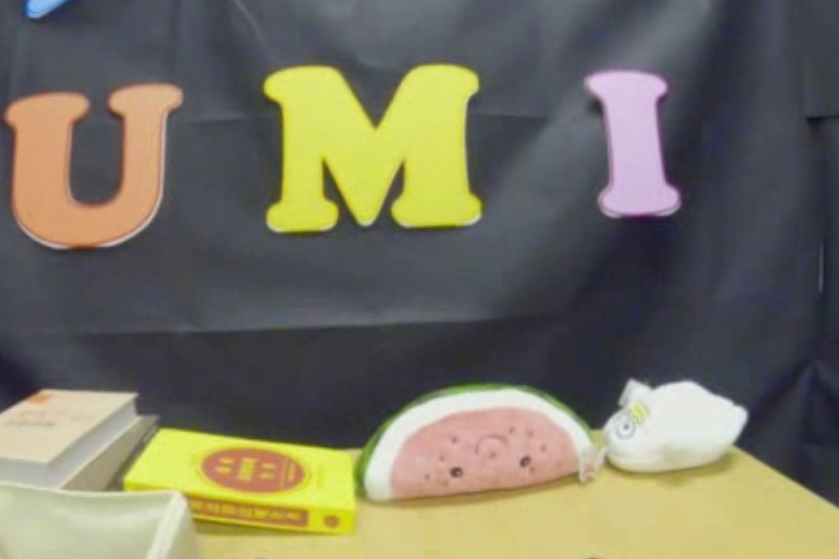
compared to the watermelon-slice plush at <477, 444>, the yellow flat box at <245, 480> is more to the left in this shot.
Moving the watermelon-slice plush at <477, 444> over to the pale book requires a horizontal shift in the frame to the left.
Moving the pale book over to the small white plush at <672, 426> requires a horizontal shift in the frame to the right.
